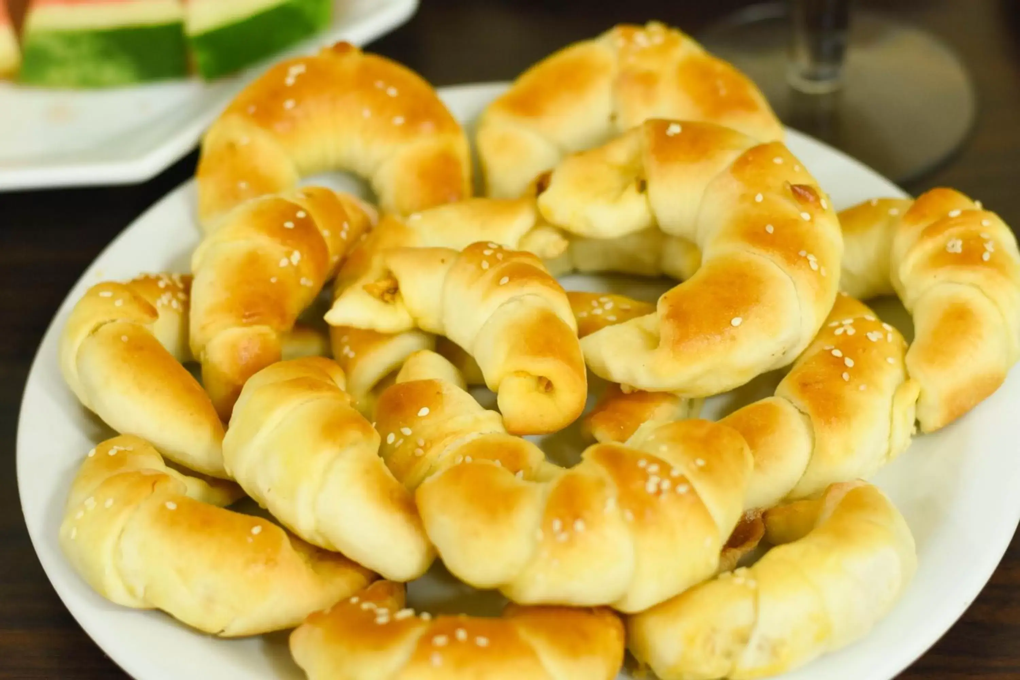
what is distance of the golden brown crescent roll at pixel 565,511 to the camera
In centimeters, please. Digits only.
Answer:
47.1
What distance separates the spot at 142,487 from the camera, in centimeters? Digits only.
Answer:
50.8
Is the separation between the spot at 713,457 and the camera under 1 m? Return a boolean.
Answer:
True
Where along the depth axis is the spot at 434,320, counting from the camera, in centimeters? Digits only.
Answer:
56.7
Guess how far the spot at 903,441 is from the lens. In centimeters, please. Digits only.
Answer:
53.7
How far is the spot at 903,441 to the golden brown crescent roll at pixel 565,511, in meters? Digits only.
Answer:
0.125
